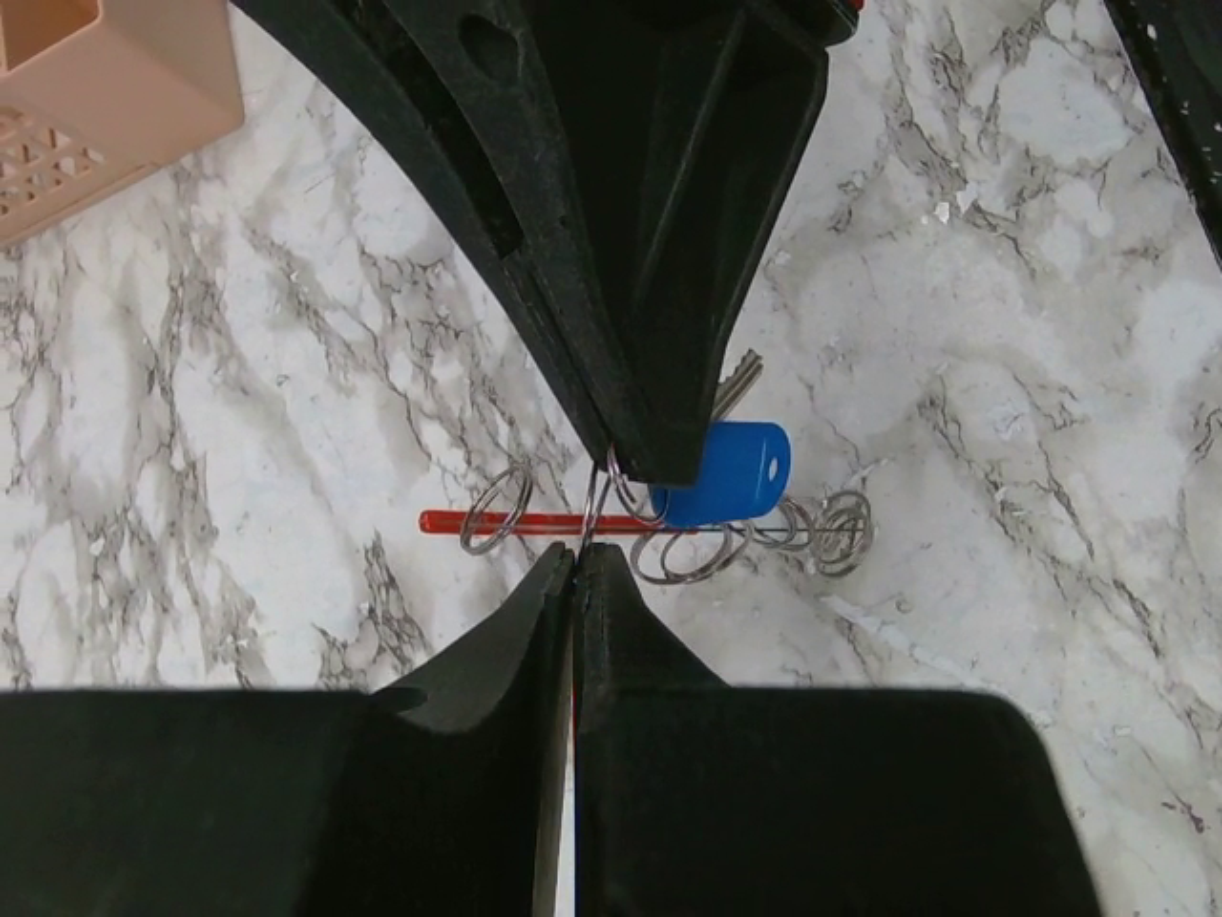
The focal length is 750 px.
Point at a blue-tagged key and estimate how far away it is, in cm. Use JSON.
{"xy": [745, 467], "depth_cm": 15.0}
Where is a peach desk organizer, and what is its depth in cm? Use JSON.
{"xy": [117, 86], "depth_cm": 38.0}
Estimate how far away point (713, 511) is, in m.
0.150
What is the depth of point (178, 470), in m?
0.412
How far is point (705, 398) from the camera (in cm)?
13.9
